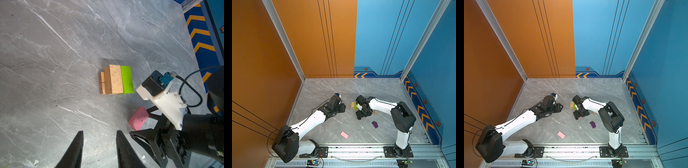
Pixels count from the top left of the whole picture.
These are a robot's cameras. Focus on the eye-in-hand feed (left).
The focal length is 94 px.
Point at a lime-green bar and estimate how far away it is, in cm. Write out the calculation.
Position in the image: (127, 79)
Edge pixels: (125, 66), (129, 93)
Apparent size = √((129 - 125)² + (93 - 66)²) = 27 px
Real size ≈ 6.1 cm
Distance from the camera = focal length · real size / apparent size = 94 · 6.1 / 27 = 21.2 cm
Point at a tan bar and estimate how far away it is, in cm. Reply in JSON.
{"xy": [114, 79], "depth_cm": 20.4}
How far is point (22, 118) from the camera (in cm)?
16.4
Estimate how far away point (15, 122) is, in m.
0.160
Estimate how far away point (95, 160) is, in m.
0.201
